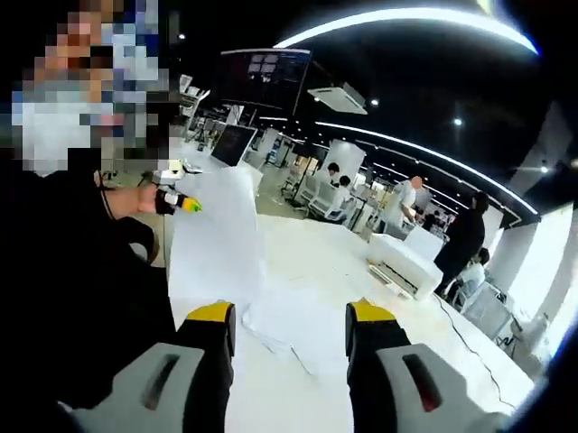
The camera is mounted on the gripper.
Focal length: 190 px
Prompt: Estimate the true distance between the white table at pixel (x=316, y=262) and the sheet at pixel (x=215, y=244). Use centimeters.
Response: approx. 42.0 cm

Prompt: Is the white table at pixel (x=316, y=262) less than 160 cm away from where the picture was taken?
Response: yes

Prompt: Which is the more distant of the sheet at pixel (x=215, y=244) and the surface at (x=333, y=221)?
Response: the surface at (x=333, y=221)

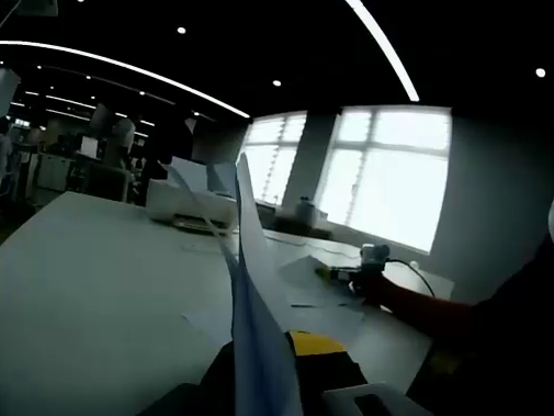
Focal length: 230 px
Prompt: Estimate the true distance between the surface at (x=330, y=136) and the surface at (x=323, y=154). Use centimeters.
Response: approx. 31.0 cm

Prompt: Is the surface at (x=330, y=136) less than 800 cm away from where the picture was taken?
Response: yes

Prompt: Which is the more distant of the surface at (x=460, y=181) and the surface at (x=323, y=154)?
Response: the surface at (x=323, y=154)

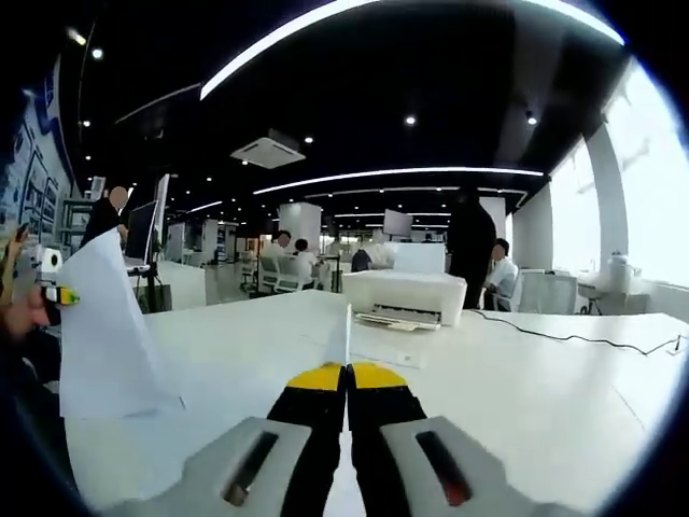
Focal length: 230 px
Prompt: Estimate the true distance between the white printer at pixel (x=404, y=293) and the table at pixel (x=517, y=399). Use centimeters.
Response: approx. 51.6 cm

Prompt: Is the surface at (x=281, y=222) less than 300 cm away from where the picture was taken?
Response: no

Prompt: Which is the more distant of the table at pixel (x=517, y=399) and the white printer at pixel (x=404, y=293)?
Response: the white printer

